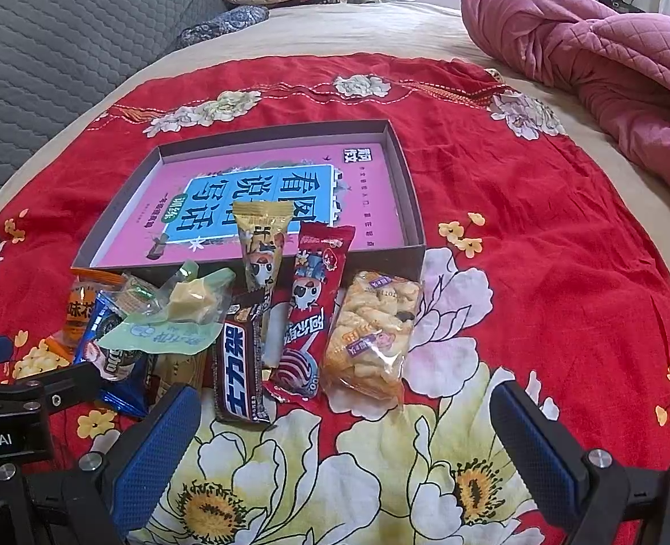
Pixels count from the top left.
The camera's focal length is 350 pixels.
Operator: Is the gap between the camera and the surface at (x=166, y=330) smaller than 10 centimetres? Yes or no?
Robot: No.
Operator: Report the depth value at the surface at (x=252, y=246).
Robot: 21.5 centimetres.
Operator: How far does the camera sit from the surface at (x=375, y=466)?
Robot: 16.5 centimetres.
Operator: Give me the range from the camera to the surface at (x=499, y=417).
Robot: 9.8 centimetres.
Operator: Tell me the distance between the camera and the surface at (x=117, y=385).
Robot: 18.7 centimetres.
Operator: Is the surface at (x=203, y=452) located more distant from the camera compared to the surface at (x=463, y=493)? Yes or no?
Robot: Yes.
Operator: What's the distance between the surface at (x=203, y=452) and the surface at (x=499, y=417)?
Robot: 16.3 centimetres.
